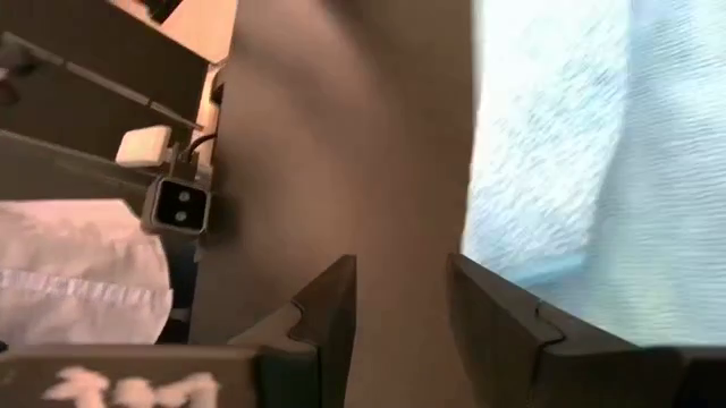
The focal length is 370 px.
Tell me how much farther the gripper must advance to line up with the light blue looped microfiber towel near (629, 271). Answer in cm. about 1.7 centimetres
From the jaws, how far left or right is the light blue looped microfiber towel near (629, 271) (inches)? 3.3 inches to the right
